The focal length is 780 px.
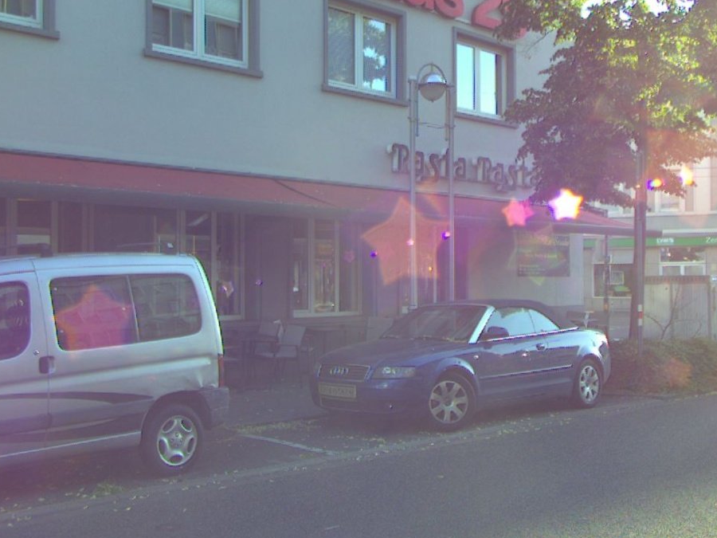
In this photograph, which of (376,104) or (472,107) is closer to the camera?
(376,104)

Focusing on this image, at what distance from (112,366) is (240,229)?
21.8 feet

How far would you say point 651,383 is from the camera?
453 inches

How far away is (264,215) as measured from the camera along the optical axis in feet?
40.9

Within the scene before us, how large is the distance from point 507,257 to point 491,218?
11.9ft

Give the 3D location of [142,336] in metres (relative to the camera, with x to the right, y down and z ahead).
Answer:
(-1.72, 0.52, 6.11)

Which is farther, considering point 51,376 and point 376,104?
point 376,104

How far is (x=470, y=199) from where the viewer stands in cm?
1513

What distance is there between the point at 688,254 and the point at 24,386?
4102 cm

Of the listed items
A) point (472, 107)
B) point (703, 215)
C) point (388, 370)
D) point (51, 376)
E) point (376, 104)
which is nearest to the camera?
point (51, 376)

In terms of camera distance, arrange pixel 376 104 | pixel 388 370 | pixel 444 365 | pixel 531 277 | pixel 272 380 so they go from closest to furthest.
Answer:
pixel 388 370 → pixel 444 365 → pixel 272 380 → pixel 376 104 → pixel 531 277

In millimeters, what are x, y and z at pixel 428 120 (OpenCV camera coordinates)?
(1305, -2735, 15266)

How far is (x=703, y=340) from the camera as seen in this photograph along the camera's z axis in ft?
41.9

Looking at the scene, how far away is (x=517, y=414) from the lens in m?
9.23

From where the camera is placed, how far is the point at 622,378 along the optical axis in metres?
11.7

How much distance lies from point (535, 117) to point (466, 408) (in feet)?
20.4

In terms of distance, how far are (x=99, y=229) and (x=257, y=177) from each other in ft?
8.59

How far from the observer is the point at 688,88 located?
38.5ft

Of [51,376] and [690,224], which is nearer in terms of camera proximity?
[51,376]

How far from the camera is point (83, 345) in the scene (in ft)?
18.7

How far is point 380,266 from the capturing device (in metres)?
14.3

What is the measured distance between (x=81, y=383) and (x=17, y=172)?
3570mm

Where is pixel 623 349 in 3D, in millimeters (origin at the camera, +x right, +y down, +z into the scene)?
(3862, 1145, 11920)
